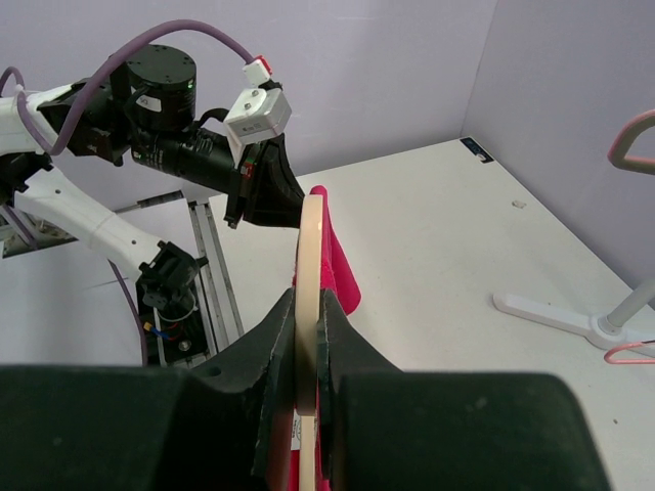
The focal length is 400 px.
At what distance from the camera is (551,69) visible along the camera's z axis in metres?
0.791

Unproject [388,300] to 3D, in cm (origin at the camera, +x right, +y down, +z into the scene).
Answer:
(11.0, 8.8, 72.9)

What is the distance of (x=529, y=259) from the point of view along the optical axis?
792 millimetres

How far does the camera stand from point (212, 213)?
34.65 inches

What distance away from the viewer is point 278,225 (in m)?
0.444

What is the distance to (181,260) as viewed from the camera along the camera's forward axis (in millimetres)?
616

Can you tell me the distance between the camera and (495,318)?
70.4 centimetres

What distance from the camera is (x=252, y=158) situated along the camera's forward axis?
0.367 m

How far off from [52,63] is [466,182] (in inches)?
33.24

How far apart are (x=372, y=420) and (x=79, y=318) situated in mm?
812

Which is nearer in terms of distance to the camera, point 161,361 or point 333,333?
point 333,333

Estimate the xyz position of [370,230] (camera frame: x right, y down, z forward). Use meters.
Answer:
(0.091, -0.044, 0.844)

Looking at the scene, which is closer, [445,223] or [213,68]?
[213,68]

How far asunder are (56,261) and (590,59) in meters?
1.078

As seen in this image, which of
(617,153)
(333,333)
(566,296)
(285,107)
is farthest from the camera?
(566,296)

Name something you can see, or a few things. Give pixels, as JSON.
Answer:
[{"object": "hanger", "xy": [310, 240]}]

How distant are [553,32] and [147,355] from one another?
94.8 centimetres

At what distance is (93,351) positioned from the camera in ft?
2.173
